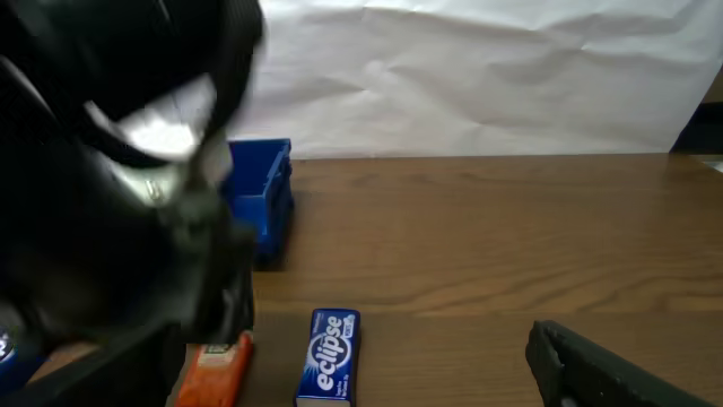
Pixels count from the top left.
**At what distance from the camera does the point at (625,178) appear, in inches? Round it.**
21

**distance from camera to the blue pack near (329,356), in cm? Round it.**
26

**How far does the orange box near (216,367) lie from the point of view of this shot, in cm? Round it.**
26

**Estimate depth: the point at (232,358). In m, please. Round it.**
0.27

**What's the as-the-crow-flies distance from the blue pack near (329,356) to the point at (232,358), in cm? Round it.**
7

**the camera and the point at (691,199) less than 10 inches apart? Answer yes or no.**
no

